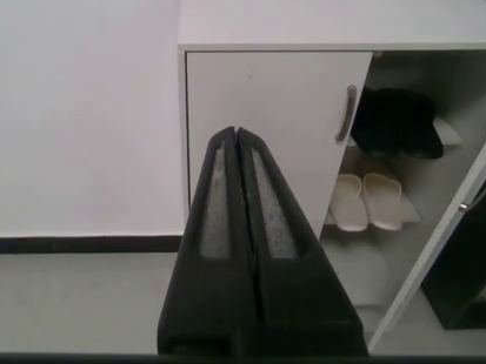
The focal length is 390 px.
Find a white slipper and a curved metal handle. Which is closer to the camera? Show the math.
White slipper: pixel (383, 188), depth ≈ 83.4 cm
Curved metal handle: pixel (351, 87), depth ≈ 50.6 cm
Comparison: 50.6 < 83.4
Closer: curved metal handle
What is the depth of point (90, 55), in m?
0.755
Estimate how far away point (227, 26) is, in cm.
50.1
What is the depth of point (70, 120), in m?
0.845
